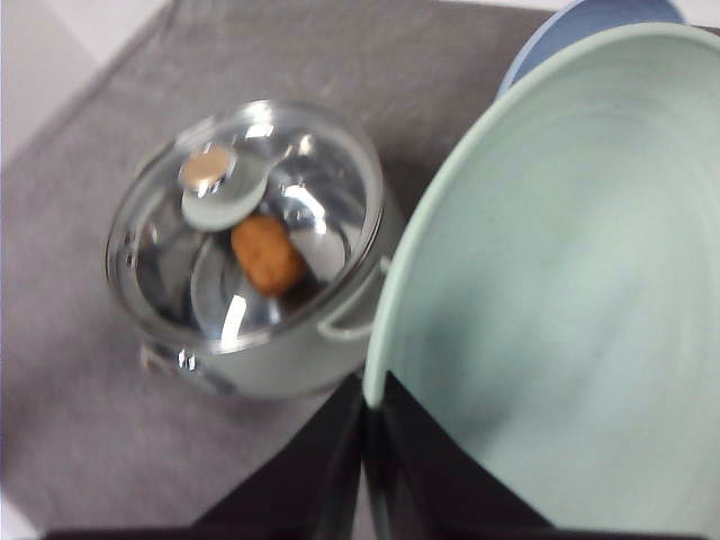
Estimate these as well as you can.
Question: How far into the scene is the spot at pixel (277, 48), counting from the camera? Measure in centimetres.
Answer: 74.7

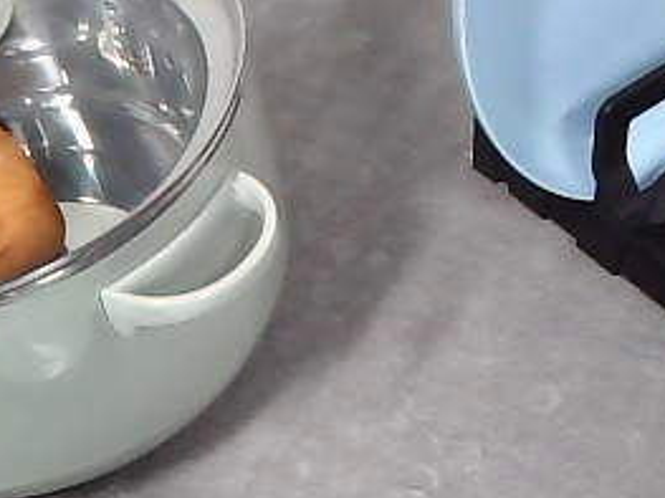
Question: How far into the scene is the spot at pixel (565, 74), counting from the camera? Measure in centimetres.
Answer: 52.4

